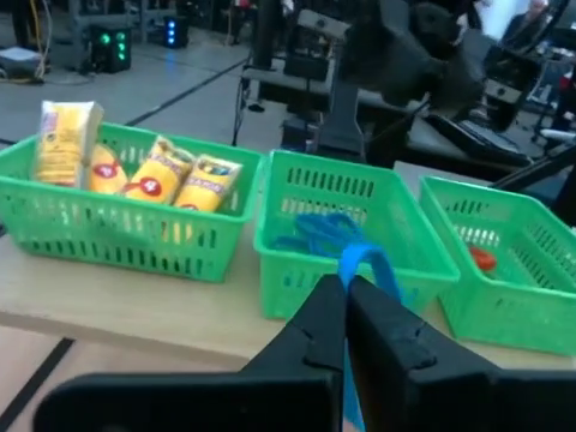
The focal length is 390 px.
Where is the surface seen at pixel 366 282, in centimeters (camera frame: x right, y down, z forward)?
(2.0, 1.7, 9.9)

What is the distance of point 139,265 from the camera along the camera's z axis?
24.5 centimetres

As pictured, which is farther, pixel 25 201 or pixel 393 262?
pixel 393 262

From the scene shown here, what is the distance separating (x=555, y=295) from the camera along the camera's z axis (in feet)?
0.674

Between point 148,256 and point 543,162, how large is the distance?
0.539 m

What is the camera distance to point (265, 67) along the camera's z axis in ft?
3.262

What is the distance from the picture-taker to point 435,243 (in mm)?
230

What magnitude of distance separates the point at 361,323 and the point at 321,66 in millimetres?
956

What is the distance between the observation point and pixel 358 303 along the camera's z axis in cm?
8.6

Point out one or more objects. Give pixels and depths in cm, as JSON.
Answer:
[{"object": "blue clip", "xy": [353, 258], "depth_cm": 11.0}]

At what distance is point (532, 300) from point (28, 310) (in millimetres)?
275

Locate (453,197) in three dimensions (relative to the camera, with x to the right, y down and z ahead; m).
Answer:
(0.145, -0.016, 0.334)

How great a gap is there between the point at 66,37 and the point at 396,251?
15.357ft

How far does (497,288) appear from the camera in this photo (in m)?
0.207

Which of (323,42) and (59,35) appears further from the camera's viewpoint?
(59,35)

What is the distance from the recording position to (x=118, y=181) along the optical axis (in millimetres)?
273

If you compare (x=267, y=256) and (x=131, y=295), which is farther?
(x=131, y=295)

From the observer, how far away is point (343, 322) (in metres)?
0.076
